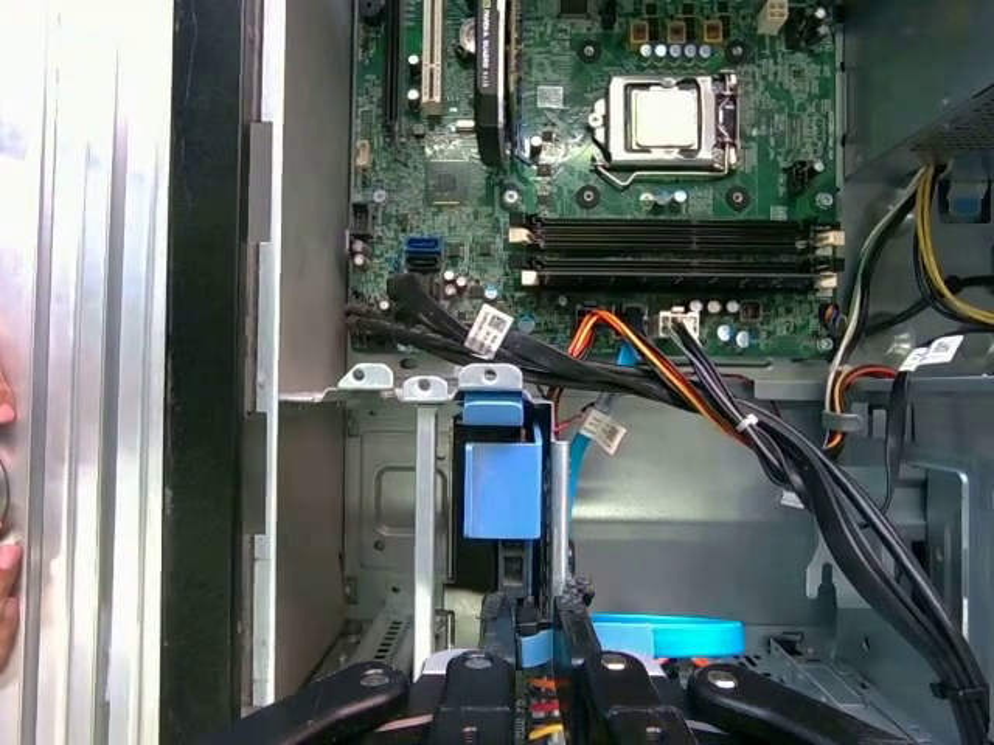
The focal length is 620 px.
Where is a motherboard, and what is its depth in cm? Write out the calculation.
Pixel: (564, 159)
Edges: (353, 180), (834, 180)
Size in pixels = 834 − 353 = 481 px
Actual size ≈ 24.3 cm
Depth = focal length × actual size ÷ size in pixels = 620 × 24.3 ÷ 481 = 31.3 cm
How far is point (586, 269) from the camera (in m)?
0.296
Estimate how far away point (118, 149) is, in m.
0.335
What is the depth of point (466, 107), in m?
0.311
